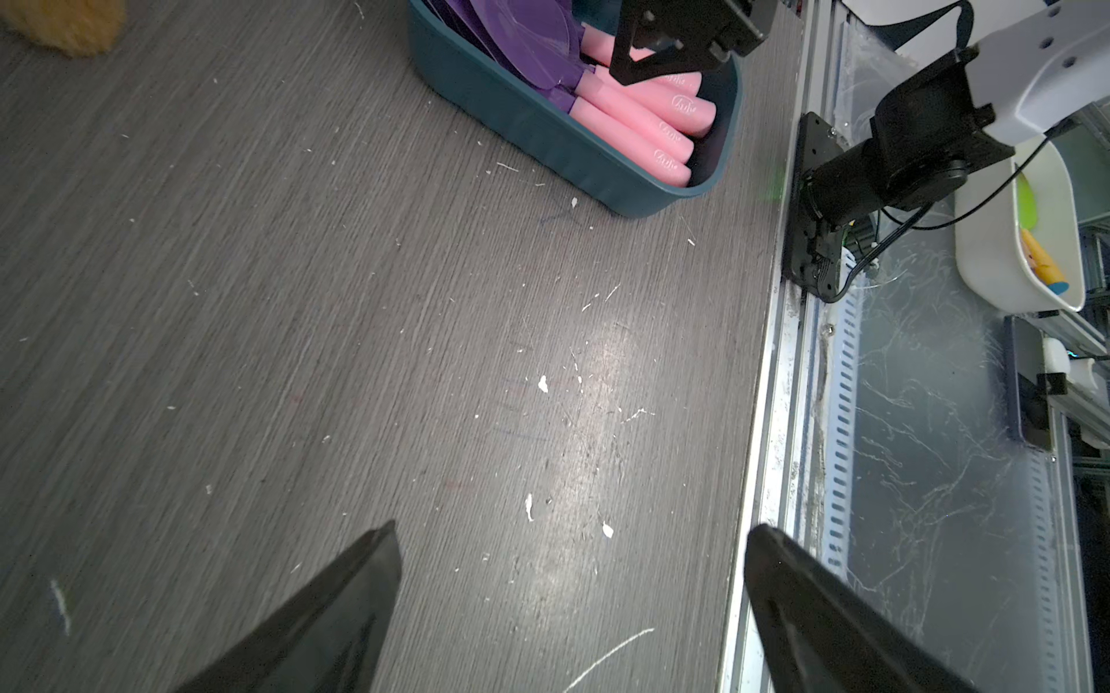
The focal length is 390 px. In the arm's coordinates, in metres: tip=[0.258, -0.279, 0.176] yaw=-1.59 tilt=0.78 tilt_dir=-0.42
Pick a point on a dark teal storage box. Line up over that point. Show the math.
Dark teal storage box: pixel (457, 68)
Where the gripper would land: (471, 479)
Gap right in the image ~ -0.028 m
Gap up in the image ~ 0.235 m
Image right, in the arm's axes = (cos(yaw), sin(yaw)) = (cos(-1.59), sin(-1.59)) = (-0.019, -1.000)
Image up, in the arm's axes = (-sin(yaw), cos(yaw)) = (1.000, -0.019)
Move = gap right * image right + gap up * image up = -0.028 * (-0.019, -1.000) + 0.235 * (1.000, -0.019) = (0.236, 0.024) m
New position = tip + move = (0.258, -0.279) + (0.236, 0.024) = (0.494, -0.255) m
Distance to move = sqrt(0.236**2 + 0.024**2) = 0.237 m
Lined up already (within 0.02 m)? 0.237 >= 0.02, so no
